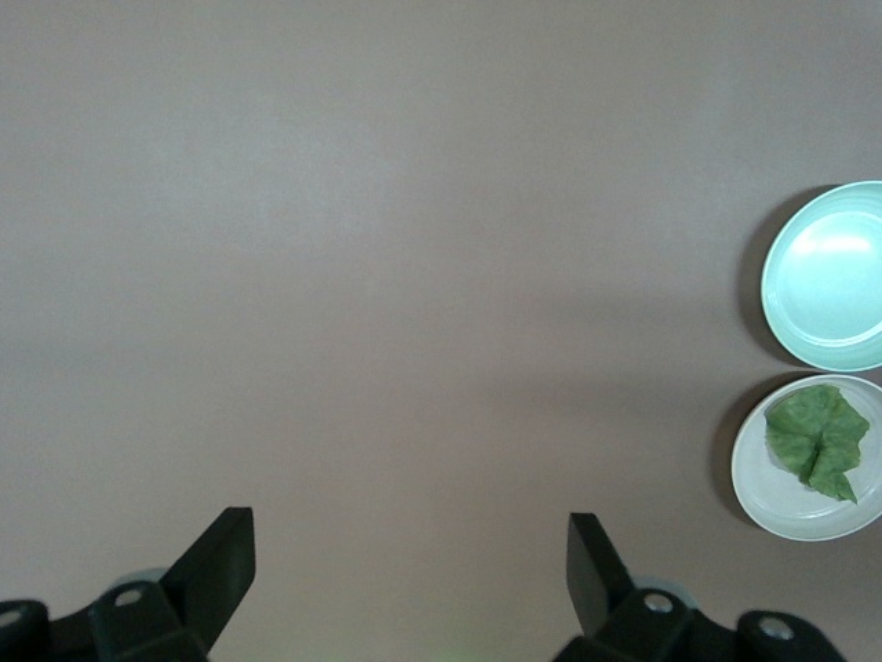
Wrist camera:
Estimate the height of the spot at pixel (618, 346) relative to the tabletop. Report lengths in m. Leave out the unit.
0.000
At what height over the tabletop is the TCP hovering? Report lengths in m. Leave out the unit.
0.434
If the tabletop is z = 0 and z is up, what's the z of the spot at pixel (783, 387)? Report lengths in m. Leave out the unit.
0.019
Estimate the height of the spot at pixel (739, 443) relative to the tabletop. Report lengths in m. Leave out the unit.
0.017
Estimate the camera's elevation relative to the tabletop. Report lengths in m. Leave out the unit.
0.584
